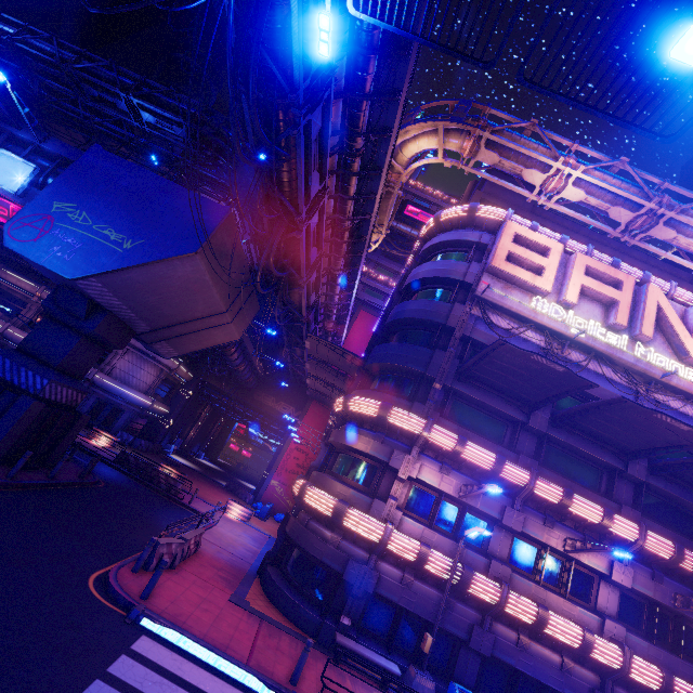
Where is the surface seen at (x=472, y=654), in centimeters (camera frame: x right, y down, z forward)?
(499, 1218, 1370)

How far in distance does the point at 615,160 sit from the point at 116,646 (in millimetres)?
27165

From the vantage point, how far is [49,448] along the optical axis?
53.6ft

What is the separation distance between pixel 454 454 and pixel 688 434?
28.6ft

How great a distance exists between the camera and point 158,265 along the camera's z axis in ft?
48.6

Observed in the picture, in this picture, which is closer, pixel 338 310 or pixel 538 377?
pixel 538 377

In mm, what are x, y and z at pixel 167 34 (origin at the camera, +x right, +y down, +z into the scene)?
(-24857, -43331, 48062)

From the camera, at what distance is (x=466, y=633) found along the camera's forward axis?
13.6 metres

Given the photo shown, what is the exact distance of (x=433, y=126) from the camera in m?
19.2

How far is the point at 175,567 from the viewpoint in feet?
42.7

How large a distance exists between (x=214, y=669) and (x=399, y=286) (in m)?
20.1

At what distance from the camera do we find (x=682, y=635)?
1446 cm

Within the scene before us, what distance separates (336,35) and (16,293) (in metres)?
41.3

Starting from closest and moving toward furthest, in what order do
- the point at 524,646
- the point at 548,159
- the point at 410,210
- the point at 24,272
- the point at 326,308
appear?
the point at 524,646, the point at 548,159, the point at 326,308, the point at 24,272, the point at 410,210

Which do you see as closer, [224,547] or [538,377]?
[538,377]

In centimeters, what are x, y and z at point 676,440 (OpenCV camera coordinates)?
(1337, 380, 1405)

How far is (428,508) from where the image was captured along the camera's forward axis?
1571 centimetres

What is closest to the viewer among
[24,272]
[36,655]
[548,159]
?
[36,655]

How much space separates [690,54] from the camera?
2414mm

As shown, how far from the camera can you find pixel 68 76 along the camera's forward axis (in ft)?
81.9

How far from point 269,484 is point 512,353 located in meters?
30.5

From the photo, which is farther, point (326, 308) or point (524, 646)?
point (326, 308)

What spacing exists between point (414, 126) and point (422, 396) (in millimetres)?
14895
